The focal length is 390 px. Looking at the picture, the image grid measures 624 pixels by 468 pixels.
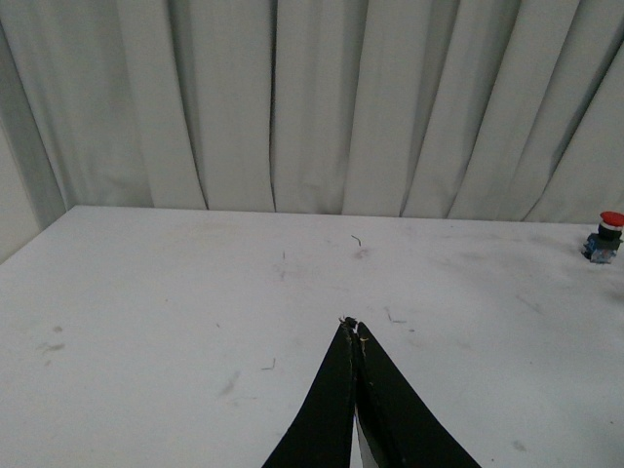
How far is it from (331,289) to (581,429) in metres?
0.304

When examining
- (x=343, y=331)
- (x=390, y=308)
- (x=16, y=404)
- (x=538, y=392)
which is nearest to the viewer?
(x=343, y=331)

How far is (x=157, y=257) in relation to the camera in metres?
0.575

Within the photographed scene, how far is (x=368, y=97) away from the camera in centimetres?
56.0

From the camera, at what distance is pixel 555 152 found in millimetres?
623

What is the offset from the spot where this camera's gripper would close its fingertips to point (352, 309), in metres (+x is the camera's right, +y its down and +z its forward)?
(0.042, 0.067, 0.392)

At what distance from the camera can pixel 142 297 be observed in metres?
0.500

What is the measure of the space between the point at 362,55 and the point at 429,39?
95mm

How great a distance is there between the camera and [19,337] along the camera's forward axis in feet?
1.421

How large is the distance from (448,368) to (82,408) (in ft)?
1.209

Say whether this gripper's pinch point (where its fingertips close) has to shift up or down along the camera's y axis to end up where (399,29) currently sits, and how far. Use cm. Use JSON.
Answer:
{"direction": "up", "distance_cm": 29.8}

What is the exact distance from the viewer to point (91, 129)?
0.616 m

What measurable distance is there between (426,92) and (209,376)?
48.3cm

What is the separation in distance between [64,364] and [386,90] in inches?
20.65

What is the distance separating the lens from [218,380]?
39.3 centimetres

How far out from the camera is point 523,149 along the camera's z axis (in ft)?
1.992

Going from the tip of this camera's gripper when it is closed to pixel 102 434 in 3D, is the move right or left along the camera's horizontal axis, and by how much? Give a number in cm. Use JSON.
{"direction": "left", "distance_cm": 19.3}

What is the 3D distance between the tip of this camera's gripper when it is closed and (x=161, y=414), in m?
0.326

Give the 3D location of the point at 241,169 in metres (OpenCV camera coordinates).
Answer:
(-0.118, -0.117, 0.647)

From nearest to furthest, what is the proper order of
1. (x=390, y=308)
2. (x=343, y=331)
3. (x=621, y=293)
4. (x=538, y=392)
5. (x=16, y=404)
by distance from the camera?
(x=343, y=331)
(x=16, y=404)
(x=538, y=392)
(x=390, y=308)
(x=621, y=293)

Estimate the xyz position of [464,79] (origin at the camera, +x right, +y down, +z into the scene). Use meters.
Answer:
(0.220, -0.231, 0.557)

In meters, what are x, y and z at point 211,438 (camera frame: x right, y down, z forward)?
(-0.089, 0.175, 0.340)

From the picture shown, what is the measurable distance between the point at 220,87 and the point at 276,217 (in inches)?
9.28

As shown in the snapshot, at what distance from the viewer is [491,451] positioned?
13.40 inches

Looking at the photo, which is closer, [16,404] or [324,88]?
[16,404]

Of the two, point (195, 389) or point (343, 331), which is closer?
point (343, 331)

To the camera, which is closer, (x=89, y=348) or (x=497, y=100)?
(x=89, y=348)
